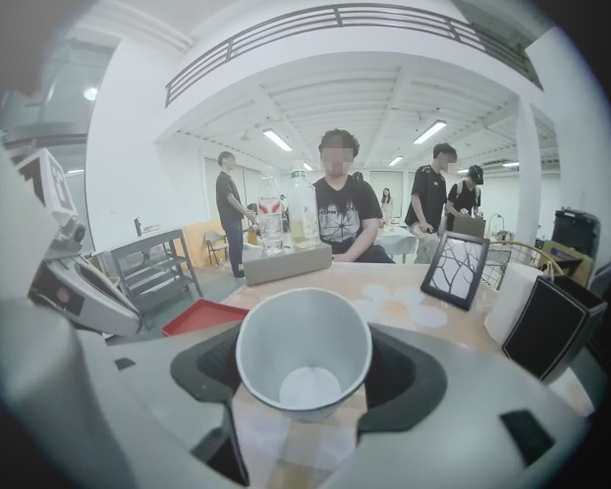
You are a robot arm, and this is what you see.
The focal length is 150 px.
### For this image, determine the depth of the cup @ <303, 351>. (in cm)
12

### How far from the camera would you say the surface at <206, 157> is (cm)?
278

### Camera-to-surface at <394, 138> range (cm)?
311

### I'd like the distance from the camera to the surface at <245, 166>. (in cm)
398

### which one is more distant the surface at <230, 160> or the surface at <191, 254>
surface at <191, 254>

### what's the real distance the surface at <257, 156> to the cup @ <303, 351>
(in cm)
522

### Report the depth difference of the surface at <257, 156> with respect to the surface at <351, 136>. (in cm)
353

